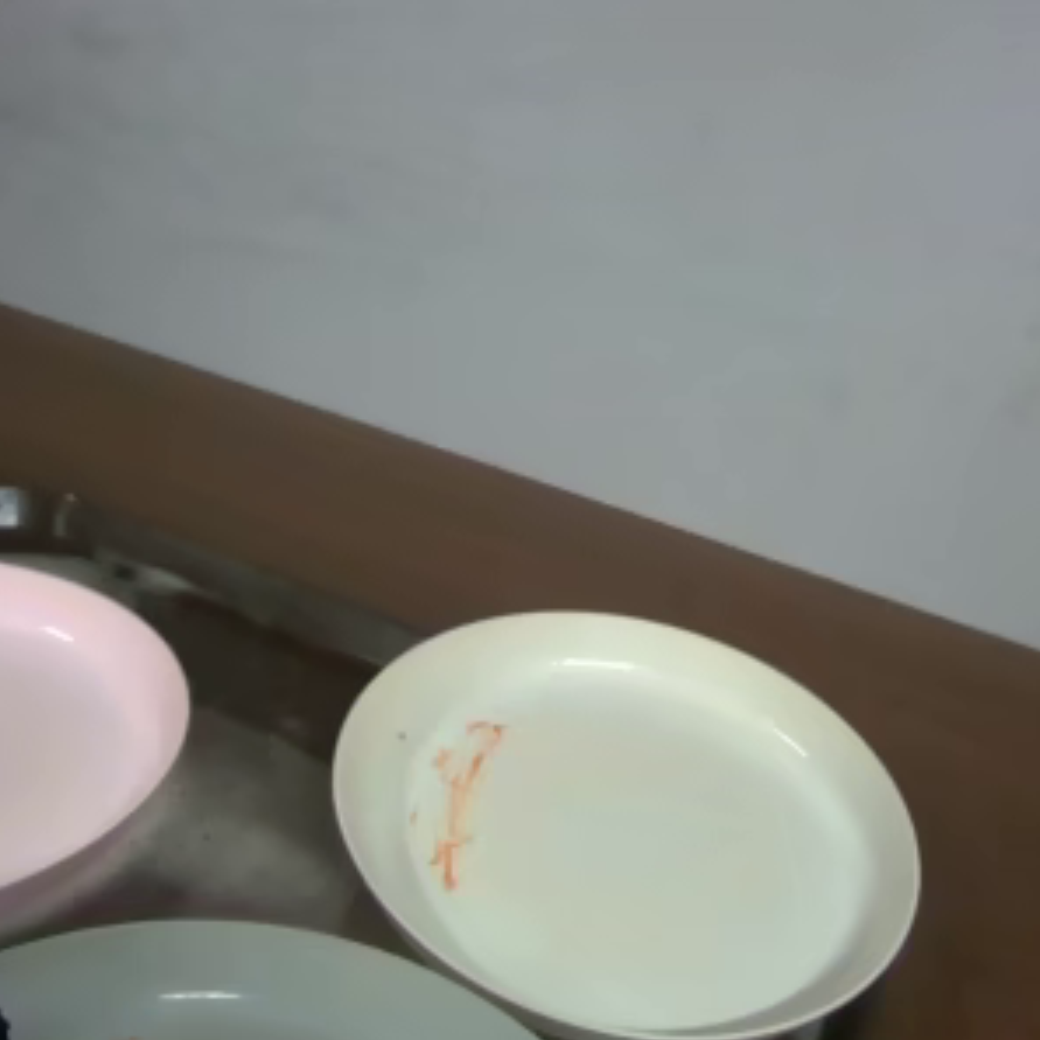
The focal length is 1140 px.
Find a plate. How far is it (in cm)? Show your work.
Position in the image: (625, 817)
Endpoints: (381, 677), (869, 979)
Size in the image = √((869 − 381)² + (979 − 677)²) = 574 px
Real size ≈ 18.5 cm
Distance from the camera = focal length × real size ÷ size in the image = 1140 × 18.5 ÷ 574 = 36.7 cm
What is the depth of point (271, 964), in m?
0.299
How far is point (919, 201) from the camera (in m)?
0.537
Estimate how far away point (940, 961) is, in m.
0.370
